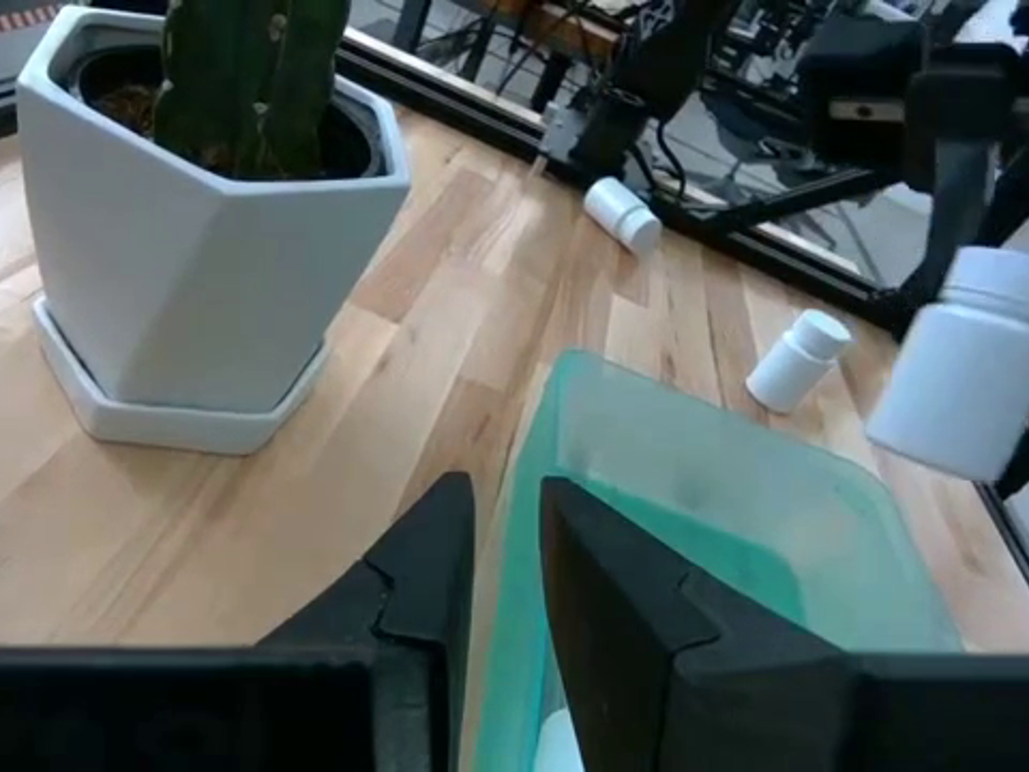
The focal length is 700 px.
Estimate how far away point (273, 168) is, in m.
0.250
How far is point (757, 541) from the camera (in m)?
0.394
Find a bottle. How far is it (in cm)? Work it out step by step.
Position in the image: (804, 352)
Edges: (760, 403), (835, 320)
Span in the image = sqrt((835 - 760)**2 + (403 - 320)**2) = 112 px
Real span ~ 7.6 cm
Distance = focal length * real span / span in the image = 700 * 7.6 / 112 = 47.5 cm
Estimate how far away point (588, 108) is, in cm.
75.2
